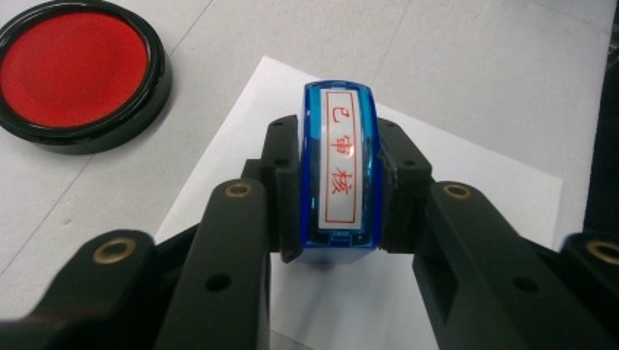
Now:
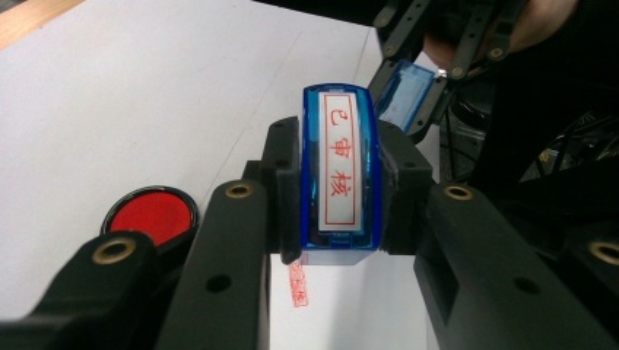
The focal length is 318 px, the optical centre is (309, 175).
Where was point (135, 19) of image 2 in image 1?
out of view
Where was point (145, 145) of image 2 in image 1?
out of view
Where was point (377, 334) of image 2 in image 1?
hidden
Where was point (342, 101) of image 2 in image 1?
moved
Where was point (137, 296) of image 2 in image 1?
on the gripper
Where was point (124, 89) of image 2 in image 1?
out of view
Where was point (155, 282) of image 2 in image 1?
on the gripper
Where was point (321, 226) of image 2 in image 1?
moved
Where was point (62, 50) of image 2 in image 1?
out of view
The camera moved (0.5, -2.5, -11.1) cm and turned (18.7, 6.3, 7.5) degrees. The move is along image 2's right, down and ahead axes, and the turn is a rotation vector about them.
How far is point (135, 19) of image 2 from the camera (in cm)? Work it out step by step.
In image 1: out of view, so can't triangulate
Depth: about 42.3 cm
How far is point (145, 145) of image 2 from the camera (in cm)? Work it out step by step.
In image 1: out of view, so can't triangulate
Depth: about 29.3 cm
